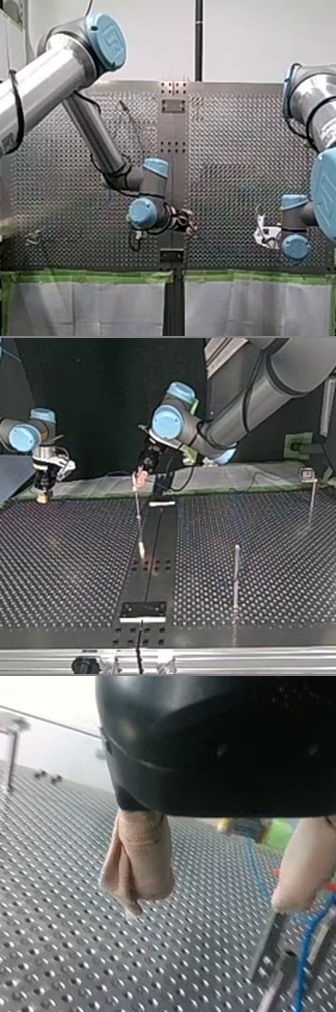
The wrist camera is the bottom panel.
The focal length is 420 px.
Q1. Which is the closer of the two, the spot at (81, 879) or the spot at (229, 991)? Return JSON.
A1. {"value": "spot at (229, 991)"}

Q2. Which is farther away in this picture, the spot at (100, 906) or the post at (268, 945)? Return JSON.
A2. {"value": "spot at (100, 906)"}

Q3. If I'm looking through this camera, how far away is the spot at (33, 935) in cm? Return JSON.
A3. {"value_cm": 37.0}

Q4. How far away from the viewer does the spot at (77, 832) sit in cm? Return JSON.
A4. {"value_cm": 61.3}

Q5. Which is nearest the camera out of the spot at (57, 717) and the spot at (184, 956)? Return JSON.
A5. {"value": "spot at (184, 956)"}

